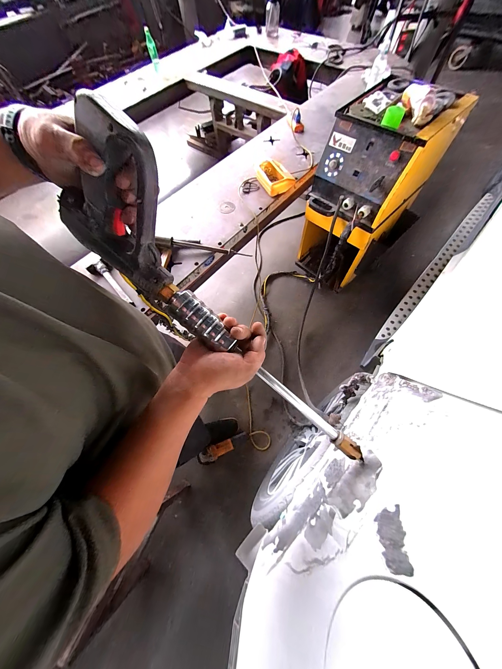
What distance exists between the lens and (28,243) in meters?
0.234

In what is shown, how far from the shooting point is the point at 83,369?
222 millimetres

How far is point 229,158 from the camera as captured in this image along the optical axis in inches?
55.35

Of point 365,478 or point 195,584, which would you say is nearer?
point 365,478

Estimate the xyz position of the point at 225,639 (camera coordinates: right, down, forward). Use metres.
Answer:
(-0.101, 1.195, 0.862)

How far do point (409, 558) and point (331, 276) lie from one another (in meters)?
1.476

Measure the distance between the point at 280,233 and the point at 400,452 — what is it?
1.682 m

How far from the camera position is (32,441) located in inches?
6.43

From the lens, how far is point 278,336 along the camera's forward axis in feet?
4.861

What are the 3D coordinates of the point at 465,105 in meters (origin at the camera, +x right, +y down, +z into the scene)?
(0.832, -0.887, 0.853)

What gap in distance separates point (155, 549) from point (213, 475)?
405mm

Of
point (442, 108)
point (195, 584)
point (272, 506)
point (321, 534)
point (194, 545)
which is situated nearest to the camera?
point (321, 534)

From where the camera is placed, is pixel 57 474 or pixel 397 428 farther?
pixel 397 428

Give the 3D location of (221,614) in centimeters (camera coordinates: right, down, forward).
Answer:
(-11.8, 114.1, 89.7)

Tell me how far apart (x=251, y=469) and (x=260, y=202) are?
1.414m

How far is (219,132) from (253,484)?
289.1cm

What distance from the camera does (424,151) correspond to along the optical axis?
82.9 centimetres

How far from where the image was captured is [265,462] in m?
1.170

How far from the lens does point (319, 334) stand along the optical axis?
4.894 feet

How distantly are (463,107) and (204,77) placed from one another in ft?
6.708

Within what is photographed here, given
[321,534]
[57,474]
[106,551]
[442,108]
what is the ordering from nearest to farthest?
[57,474] → [106,551] → [321,534] → [442,108]

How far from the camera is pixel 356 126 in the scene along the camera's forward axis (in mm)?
899

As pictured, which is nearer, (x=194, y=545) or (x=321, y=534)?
(x=321, y=534)
